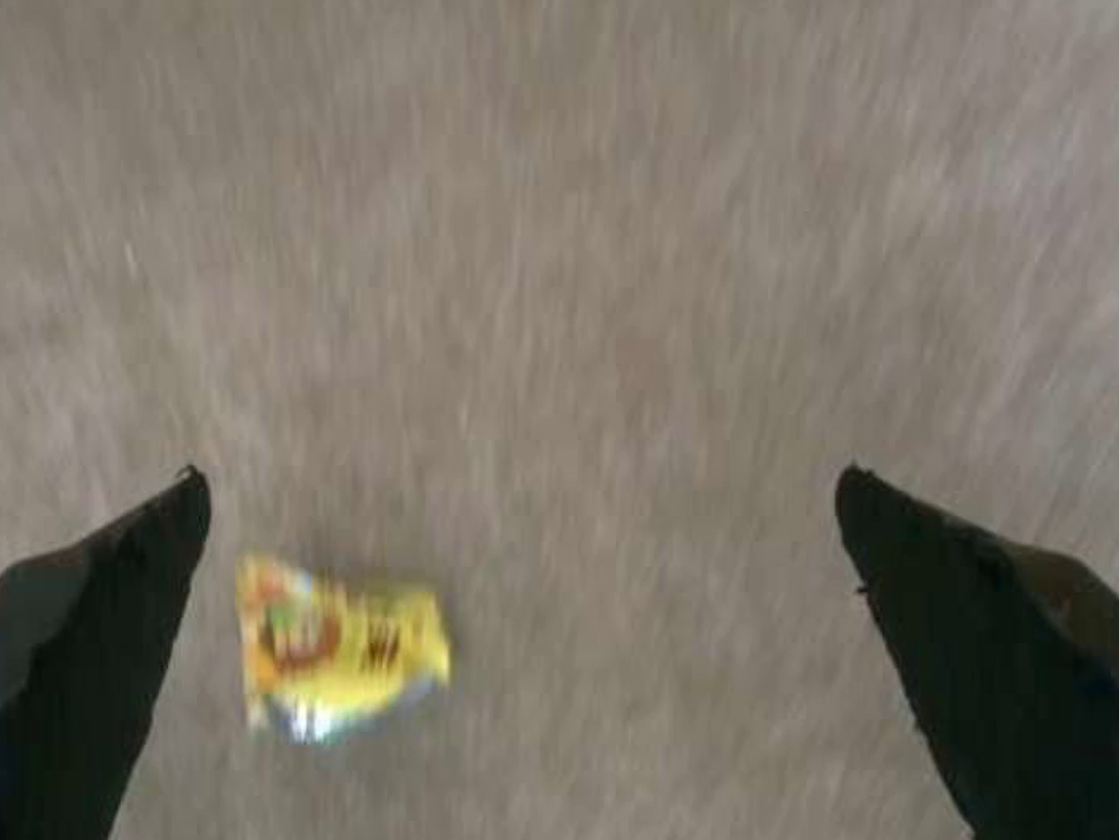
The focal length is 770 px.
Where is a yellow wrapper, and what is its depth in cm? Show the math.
Location: (340, 645)
Edge pixels: (240, 647), (451, 647)
Apparent size = 451 - 240 = 211 px
Real size ≈ 9.3 cm
Distance from the camera = focal length * real size / apparent size = 770 * 9.3 / 211 = 33.9 cm
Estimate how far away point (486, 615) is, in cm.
34.8
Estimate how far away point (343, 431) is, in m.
0.38
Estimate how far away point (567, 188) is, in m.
0.37
